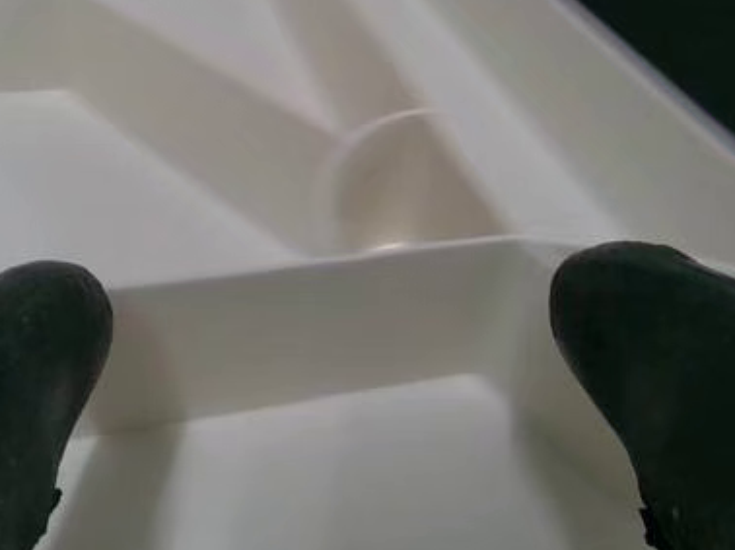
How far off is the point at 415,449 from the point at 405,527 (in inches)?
0.52

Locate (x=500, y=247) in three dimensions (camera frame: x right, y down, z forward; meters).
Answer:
(0.019, -0.004, 0.120)

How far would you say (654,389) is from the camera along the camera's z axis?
0.278 ft

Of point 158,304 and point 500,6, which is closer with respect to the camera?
point 158,304

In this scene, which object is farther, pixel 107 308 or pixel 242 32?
pixel 242 32

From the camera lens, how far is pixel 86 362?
9.0 cm

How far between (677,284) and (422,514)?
0.178ft

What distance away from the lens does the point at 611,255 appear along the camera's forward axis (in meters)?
0.10

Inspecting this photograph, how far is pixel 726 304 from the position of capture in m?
0.08

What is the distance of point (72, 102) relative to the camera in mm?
166

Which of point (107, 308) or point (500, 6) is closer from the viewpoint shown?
point (107, 308)

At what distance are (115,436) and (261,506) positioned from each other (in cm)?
2.4

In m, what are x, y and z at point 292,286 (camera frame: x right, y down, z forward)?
(-0.011, 0.002, 0.115)

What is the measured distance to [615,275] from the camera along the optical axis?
3.67 inches

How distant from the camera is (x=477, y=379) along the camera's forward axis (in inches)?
5.32

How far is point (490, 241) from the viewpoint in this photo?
0.396ft

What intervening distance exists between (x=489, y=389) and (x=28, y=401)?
81 mm

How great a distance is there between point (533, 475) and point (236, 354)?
4.9 centimetres

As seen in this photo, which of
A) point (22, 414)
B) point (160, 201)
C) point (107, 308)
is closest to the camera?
point (22, 414)

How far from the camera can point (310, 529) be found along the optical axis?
119 millimetres

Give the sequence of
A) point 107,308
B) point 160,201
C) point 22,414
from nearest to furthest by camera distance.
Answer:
point 22,414 < point 107,308 < point 160,201

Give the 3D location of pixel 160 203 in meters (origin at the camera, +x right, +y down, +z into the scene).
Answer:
(-0.040, -0.014, 0.149)

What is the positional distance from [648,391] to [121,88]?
0.12 metres
